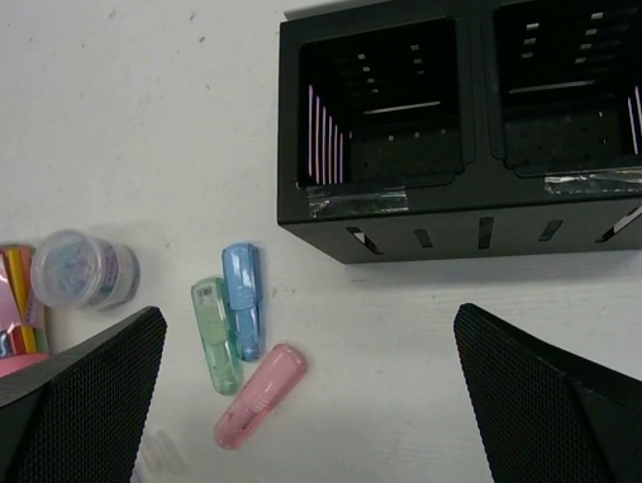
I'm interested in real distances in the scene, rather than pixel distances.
The straight-line distance between pixel <309, 334> and pixel <603, 61> is twenty-four centimetres.
From the viewpoint of this photo, pixel <10, 288> is thirty-nine centimetres away.
The estimated depth of pixel <299, 358> from the camera is thirty-four centimetres.
The distance from the camera to pixel <309, 334> comes out to thirty-five centimetres.
The camera sees pixel <308, 413> at a depth of thirty-four centimetres.
In camera coordinates, pixel <38, 420> has a depth of eight centimetres.
Along the camera's viewing axis, pixel <603, 61> is twenty-six centimetres out.
